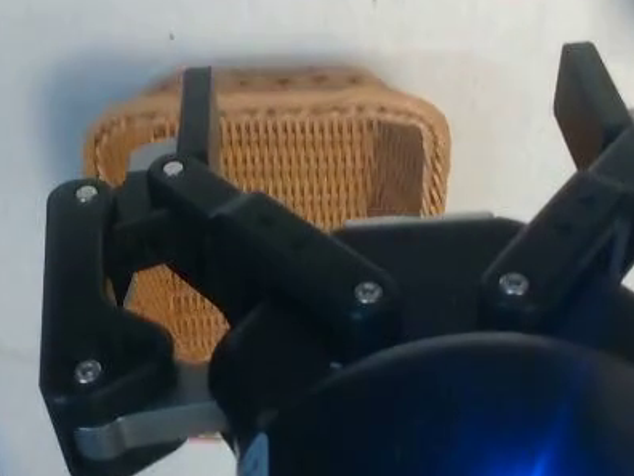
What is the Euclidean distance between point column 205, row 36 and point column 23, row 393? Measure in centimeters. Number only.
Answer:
35.9
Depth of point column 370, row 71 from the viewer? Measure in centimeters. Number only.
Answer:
56.0
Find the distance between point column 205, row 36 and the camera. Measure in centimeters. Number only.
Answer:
53.6
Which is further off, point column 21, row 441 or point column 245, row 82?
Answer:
point column 21, row 441
